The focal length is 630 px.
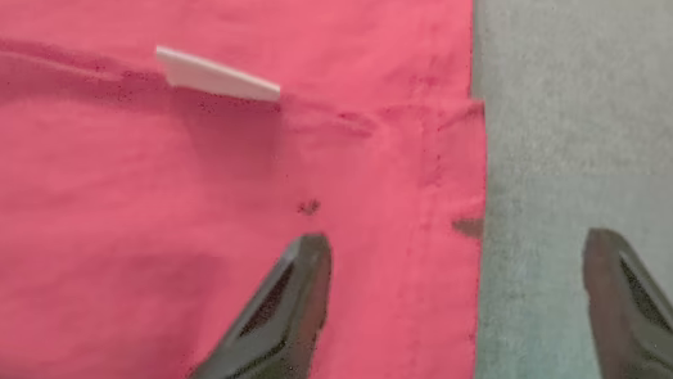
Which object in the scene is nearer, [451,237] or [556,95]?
[451,237]

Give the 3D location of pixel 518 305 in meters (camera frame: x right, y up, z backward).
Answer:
(0.044, -0.028, -0.150)

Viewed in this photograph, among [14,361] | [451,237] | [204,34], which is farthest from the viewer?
[204,34]

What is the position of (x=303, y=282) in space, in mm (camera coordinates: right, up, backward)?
(-5, -14, -96)

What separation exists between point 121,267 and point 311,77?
82mm

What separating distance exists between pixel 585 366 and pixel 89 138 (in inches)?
5.18

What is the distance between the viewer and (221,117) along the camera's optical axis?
0.574 feet

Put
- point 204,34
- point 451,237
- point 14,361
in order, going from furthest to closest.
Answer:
point 204,34, point 451,237, point 14,361

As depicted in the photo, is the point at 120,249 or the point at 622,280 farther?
the point at 120,249

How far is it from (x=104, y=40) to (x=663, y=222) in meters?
0.169

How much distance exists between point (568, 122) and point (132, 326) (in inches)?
5.52

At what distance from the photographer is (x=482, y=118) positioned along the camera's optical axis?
6.94 inches

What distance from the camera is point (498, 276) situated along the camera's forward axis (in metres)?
0.156

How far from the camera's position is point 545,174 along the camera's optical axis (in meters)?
0.181

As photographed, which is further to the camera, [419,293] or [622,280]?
[419,293]

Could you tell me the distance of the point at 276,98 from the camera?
0.555 ft

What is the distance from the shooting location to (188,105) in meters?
0.176

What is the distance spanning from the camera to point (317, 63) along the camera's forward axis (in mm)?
200

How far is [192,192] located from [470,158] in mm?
70

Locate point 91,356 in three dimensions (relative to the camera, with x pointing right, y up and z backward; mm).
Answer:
(-46, -32, -129)

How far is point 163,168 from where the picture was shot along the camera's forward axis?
0.163 metres

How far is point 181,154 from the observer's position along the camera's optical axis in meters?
0.166
